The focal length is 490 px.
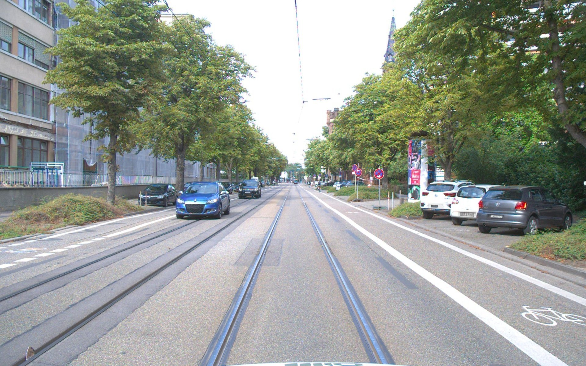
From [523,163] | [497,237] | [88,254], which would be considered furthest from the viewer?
[523,163]

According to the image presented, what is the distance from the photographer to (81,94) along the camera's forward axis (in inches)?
918

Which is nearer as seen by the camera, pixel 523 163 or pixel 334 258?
pixel 334 258

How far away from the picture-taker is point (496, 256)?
11.0 metres

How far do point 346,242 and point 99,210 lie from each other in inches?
470

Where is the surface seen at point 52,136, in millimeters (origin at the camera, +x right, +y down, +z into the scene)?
(-22053, -3757, 44286)

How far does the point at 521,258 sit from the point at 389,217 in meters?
12.4

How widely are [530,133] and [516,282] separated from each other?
43.0 metres

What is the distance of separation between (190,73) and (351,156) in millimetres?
33080

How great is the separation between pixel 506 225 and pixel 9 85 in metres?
38.0

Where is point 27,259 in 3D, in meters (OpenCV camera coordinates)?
(-5.42, 1.51, 9.90)

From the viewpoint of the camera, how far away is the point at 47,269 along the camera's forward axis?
8677mm

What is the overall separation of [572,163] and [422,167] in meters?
9.25

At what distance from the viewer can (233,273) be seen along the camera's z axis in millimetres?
8189

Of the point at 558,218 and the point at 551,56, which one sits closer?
the point at 551,56

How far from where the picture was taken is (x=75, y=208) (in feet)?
61.1

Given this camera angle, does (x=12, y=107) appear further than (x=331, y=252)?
Yes

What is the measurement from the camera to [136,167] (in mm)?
62838

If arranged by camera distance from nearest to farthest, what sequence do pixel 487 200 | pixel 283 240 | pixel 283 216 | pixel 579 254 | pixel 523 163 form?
pixel 579 254 < pixel 283 240 < pixel 487 200 < pixel 283 216 < pixel 523 163

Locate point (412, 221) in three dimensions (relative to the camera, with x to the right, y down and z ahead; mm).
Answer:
(4665, 1608, 20101)

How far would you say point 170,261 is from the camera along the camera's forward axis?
9312mm

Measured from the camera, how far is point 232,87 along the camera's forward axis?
33925mm

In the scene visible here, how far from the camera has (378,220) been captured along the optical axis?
20629mm
